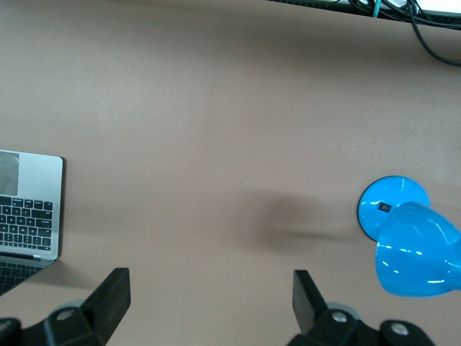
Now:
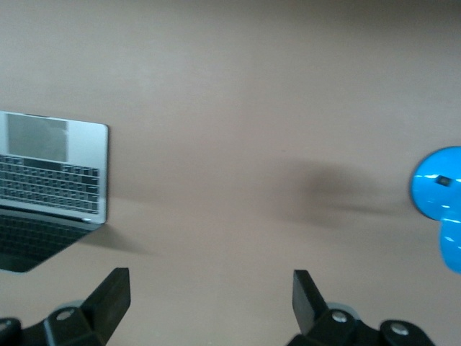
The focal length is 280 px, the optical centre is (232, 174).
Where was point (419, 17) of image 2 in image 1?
[354, 64]
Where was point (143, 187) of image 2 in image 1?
[100, 219]
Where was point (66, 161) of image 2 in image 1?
[16, 194]
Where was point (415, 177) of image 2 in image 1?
[361, 204]
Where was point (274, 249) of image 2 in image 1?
[234, 278]
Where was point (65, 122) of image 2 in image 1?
[17, 155]
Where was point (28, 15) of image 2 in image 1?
out of view
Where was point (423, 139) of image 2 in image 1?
[365, 169]
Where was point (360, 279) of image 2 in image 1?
hidden
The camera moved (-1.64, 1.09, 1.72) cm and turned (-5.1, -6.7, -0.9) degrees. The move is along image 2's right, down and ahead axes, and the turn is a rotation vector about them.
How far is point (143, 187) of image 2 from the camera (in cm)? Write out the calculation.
In image 1: (100, 219)
Lens distortion: small
Corrected for the turn = (100, 219) rotated by (5.1, 6.7, 0.9) degrees = (139, 191)
Disparity in x = 139 - 143 = -4 px, too small to triangulate
Estimated depth ≈ 57.4 cm
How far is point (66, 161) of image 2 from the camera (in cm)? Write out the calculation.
In image 1: (16, 194)
Lens distortion: small
Corrected for the turn = (16, 194) rotated by (5.1, 6.7, 0.9) degrees = (64, 166)
Disparity in y = 166 - 161 = 5 px, too small to triangulate
Estimated depth ≈ 57.5 cm
